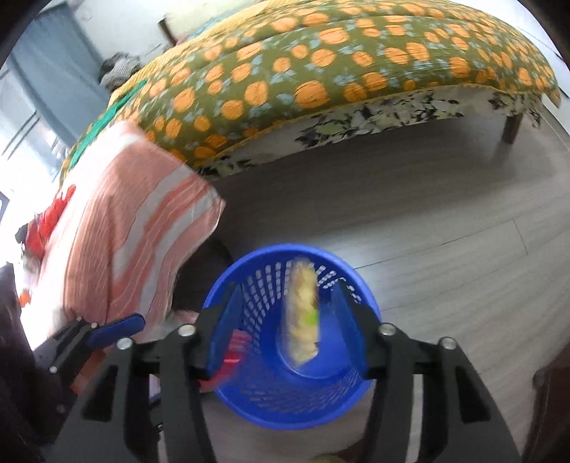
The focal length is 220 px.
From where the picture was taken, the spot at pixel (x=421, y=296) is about 42.1 centimeters away.
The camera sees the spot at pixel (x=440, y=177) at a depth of 51.7 centimeters.
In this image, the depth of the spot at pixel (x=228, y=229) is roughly 69.8 centimeters.
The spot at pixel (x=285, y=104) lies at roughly 30.8 centimeters from the camera.
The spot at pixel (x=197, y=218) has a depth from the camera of 41.0 centimeters.
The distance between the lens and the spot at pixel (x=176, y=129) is 35.0 centimeters.
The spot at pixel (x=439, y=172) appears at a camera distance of 52.4 centimeters.
